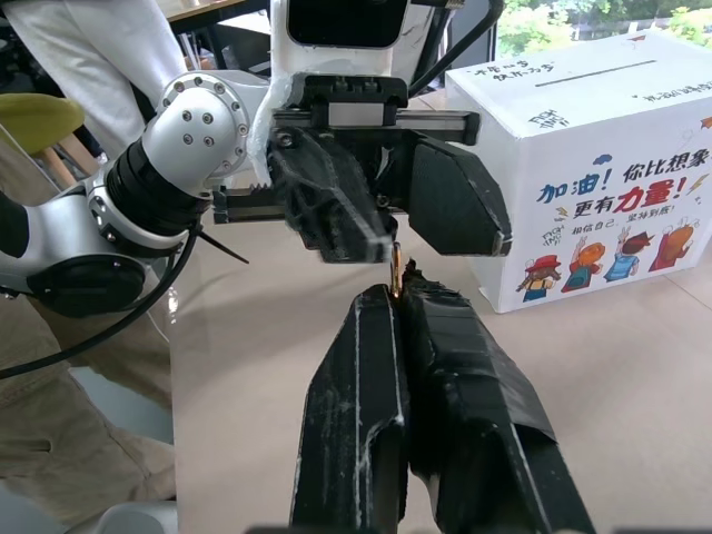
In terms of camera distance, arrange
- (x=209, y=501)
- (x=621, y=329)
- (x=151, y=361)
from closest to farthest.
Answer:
(x=209, y=501), (x=621, y=329), (x=151, y=361)

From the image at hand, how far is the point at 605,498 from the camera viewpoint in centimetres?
23.2

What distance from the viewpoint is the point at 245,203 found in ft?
0.603

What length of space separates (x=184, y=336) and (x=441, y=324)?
1.041 feet

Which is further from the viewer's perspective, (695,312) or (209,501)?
(695,312)

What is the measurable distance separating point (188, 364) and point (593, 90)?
366mm

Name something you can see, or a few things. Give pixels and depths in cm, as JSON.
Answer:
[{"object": "box", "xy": [601, 167], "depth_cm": 30.5}, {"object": "coin", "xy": [395, 270], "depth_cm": 9.3}]

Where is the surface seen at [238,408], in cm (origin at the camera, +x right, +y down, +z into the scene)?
(-7.5, 10.5, 30.1)

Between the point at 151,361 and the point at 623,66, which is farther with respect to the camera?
the point at 151,361

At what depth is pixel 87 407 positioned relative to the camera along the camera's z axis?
2.304ft

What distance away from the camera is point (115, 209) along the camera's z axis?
0.276 metres

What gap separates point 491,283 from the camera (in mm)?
362

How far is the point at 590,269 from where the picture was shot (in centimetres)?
35.5

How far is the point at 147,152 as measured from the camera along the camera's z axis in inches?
10.22

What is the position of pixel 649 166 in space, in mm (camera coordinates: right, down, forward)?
(219, -66, 309)

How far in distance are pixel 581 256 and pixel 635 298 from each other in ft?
0.186

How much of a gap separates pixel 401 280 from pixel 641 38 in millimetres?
418

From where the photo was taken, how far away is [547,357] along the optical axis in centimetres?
31.0
